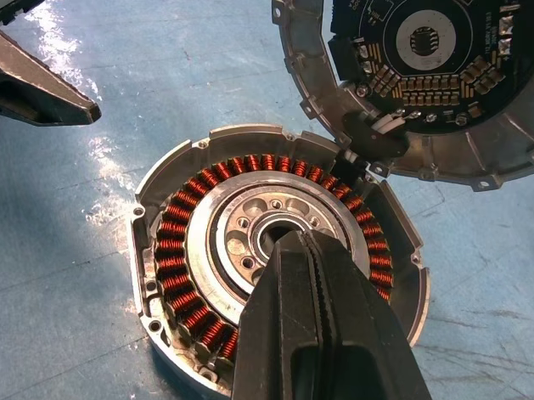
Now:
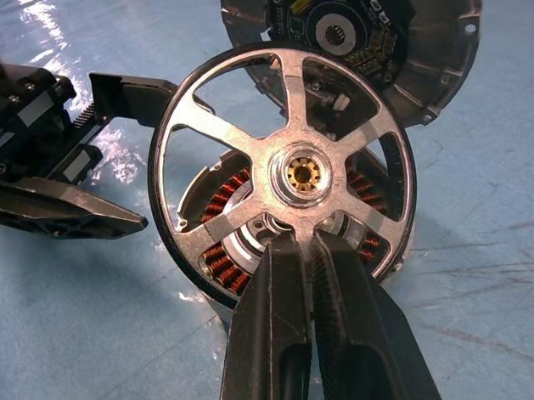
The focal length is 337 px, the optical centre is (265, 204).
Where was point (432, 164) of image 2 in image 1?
[431, 215]
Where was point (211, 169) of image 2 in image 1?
[194, 145]
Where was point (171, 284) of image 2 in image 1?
[95, 275]
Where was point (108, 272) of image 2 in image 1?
[9, 234]
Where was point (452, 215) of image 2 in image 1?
[439, 281]
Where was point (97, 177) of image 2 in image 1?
hidden
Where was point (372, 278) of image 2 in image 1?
on the gripper
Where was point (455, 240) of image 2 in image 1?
[438, 312]
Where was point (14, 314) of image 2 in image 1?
out of view
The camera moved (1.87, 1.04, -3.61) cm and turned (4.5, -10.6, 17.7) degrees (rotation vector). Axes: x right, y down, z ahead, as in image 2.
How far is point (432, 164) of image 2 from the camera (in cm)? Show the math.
Match in image 1: (431, 215)
Lens distortion: small
Corrected for the turn = (431, 215) rotated by (-4.5, 10.6, -17.7) degrees = (515, 177)
Disparity in x = 515 - 432 = 83 px
Pixels from centre = 515 - 265 = 250 px
Depth = (focal length * move right - pixels from centre * move ahead) / disparity = (337 * 1.87 - 250 * (-3.61)) / 83 = (630.19 - (-902.5)) / 83 = 1532.69 / 83 = 18.5 cm
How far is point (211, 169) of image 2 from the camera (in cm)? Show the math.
Match in image 1: (194, 145)
Lens distortion: small
Corrected for the turn = (194, 145) rotated by (-4.5, 10.6, -17.7) degrees = (247, 187)
Disparity in x = 247 - 211 = 36 px
Pixels from centre = 247 - 265 = -18 px
Depth = (focal length * move right - pixels from centre * move ahead) / disparity = (337 * 1.87 - (-18) * (-3.61)) / 36 = (630.19 - 64.98) / 36 = 565.21 / 36 = 15.7 cm
